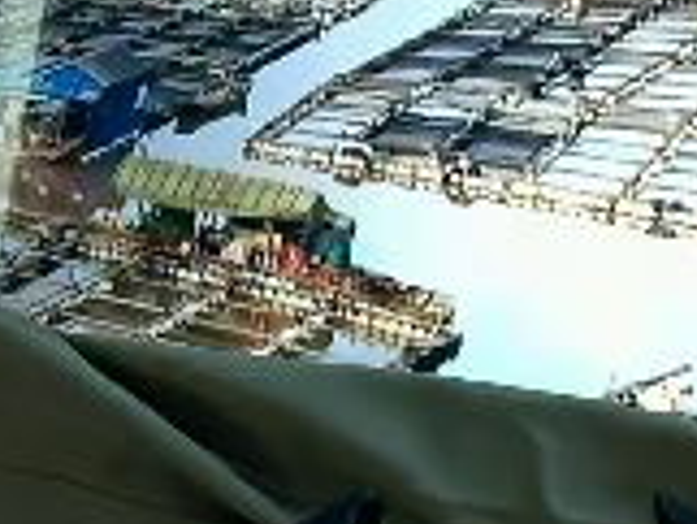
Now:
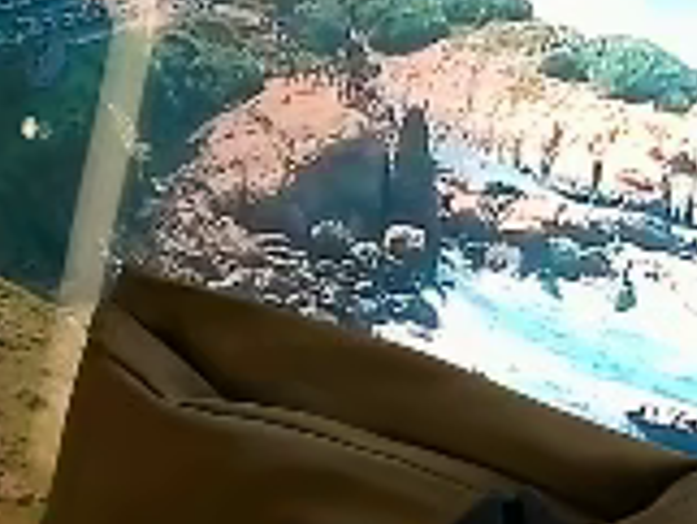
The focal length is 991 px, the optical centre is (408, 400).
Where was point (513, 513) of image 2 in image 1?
on the gripper
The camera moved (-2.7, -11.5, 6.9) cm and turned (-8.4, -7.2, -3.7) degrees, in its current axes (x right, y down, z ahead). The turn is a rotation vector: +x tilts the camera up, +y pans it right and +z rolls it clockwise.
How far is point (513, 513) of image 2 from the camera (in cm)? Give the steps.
In image 1: it moves with the camera, so can't triangulate
Depth by eye ≈ 15.7 cm
